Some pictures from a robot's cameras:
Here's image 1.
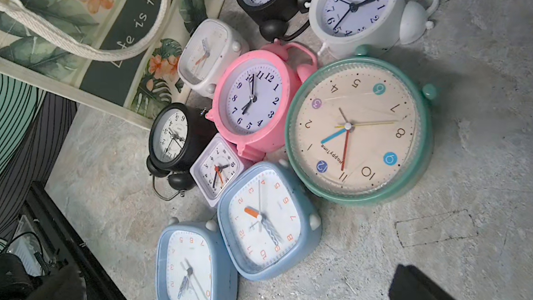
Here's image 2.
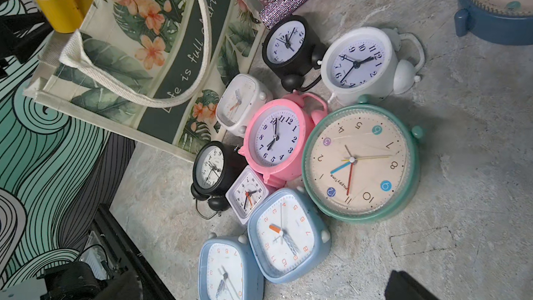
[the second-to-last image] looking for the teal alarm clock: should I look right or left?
Right.

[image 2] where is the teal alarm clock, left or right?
Right.

